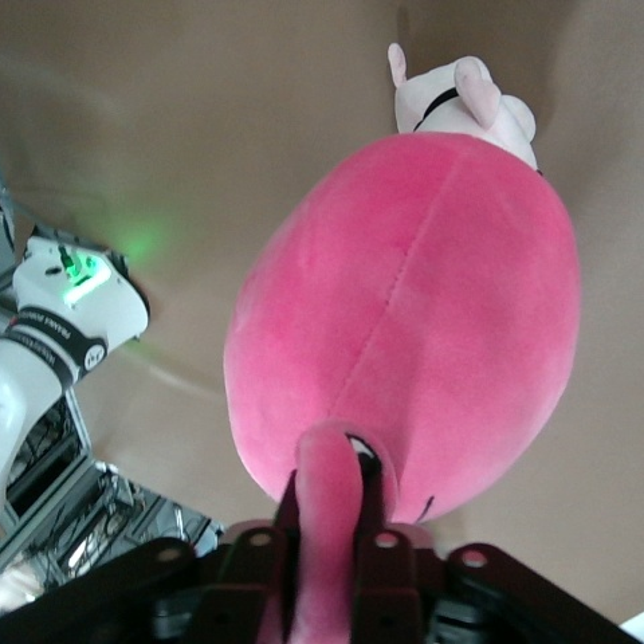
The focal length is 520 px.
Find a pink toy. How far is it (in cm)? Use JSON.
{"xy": [405, 322], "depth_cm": 16.7}
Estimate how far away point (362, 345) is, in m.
0.162
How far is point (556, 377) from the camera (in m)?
0.188
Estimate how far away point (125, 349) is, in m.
0.937
